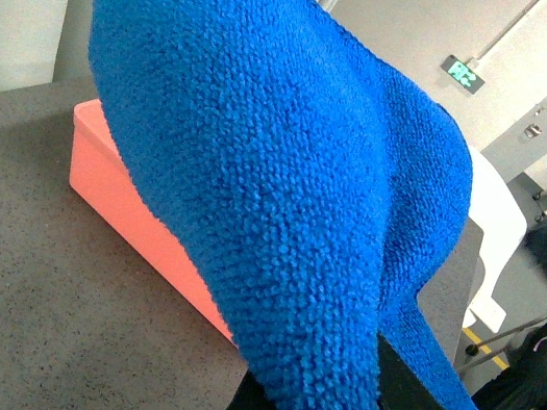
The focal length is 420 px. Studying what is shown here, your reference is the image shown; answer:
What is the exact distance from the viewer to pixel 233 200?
0.240 feet

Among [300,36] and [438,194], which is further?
[438,194]

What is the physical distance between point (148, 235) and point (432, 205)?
33.8 centimetres

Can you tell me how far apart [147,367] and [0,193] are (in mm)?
227

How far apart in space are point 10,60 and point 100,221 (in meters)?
0.23

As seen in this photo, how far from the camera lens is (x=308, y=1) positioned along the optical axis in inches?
4.91

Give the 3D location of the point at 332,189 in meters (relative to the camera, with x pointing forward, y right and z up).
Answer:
(0.078, 0.011, 0.003)

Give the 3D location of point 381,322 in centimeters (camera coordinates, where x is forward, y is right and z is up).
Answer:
(11.1, 2.9, -3.2)

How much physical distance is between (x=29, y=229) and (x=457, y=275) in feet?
2.30

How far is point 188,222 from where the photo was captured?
77 mm

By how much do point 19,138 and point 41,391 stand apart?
28.4 centimetres

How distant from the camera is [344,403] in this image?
0.206 feet

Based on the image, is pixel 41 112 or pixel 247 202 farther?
pixel 41 112

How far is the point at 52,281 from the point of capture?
379mm

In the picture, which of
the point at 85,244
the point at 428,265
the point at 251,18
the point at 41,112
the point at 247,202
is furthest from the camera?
the point at 41,112

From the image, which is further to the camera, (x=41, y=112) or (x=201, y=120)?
(x=41, y=112)

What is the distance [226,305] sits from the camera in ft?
0.23

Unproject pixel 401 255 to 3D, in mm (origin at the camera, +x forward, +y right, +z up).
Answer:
(117, 36, -14)

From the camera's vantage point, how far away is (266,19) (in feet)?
0.31

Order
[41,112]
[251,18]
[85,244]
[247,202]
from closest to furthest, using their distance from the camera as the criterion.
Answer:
[247,202], [251,18], [85,244], [41,112]

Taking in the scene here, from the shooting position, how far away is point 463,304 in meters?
0.72

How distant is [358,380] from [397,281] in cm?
5.4

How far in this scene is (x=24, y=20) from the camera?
473 mm
